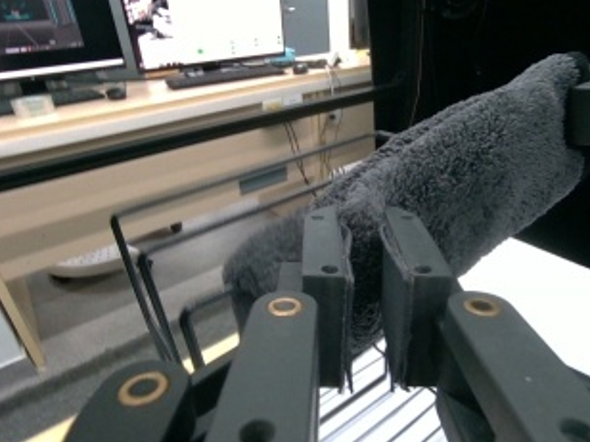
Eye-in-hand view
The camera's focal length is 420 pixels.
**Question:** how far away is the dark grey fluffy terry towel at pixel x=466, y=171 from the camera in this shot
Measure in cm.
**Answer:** About 14.4 cm

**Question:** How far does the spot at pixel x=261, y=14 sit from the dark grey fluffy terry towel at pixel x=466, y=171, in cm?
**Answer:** About 174.5 cm

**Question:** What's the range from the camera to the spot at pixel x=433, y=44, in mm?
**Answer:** About 1360 mm

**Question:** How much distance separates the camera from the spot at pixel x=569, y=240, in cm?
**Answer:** About 129.6 cm

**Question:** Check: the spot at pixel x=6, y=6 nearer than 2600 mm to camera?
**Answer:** Yes

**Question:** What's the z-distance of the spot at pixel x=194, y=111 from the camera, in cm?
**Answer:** About 133.5 cm

